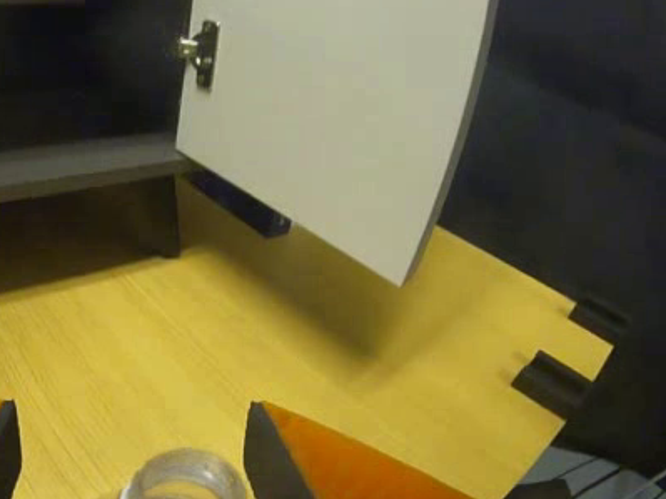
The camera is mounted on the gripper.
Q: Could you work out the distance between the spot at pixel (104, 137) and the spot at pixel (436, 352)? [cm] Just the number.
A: 35.6
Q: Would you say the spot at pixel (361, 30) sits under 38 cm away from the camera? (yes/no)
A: Yes.
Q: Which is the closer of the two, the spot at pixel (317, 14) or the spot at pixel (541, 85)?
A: spot at pixel (317, 14)
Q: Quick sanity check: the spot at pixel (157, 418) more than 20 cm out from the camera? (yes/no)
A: Yes.
